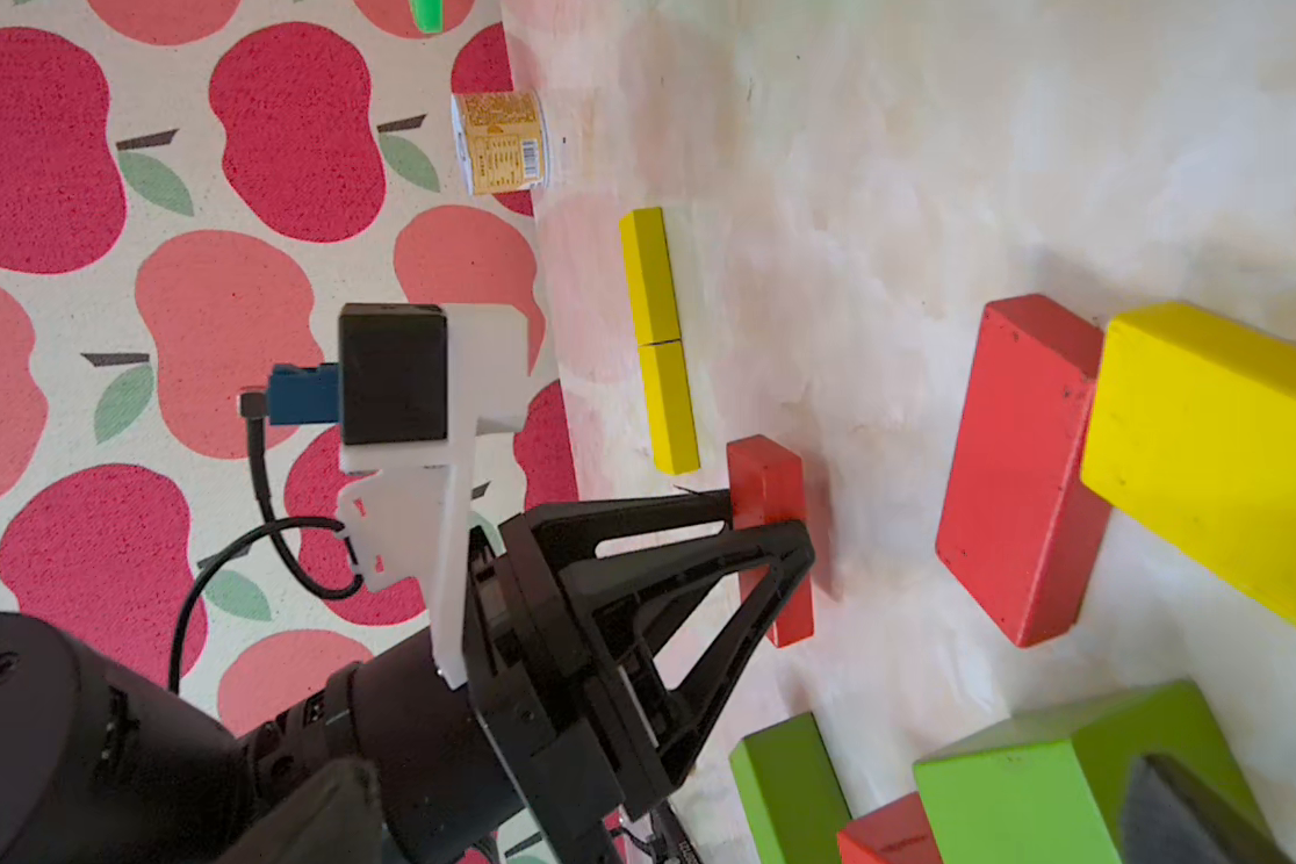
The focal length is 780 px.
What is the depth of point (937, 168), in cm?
18.1
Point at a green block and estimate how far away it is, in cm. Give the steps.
Location: (785, 779)
Edges: (754, 839), (848, 809)
Span in pixels = √((848 - 754)² + (839 - 809)²) = 99 px
Physical span ≈ 3.5 cm
Distance = focal length · physical span / span in pixels = 780 · 3.5 / 99 = 27.6 cm
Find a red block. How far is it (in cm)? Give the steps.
Location: (1026, 518)
Edges: (1002, 628), (1067, 309)
Span in pixels = √((1067 - 1002)² + (628 - 309)²) = 326 px
Physical span ≈ 6.4 cm
Distance = focal length · physical span / span in pixels = 780 · 6.4 / 326 = 15.3 cm
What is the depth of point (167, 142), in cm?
69.9
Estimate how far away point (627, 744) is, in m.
0.212
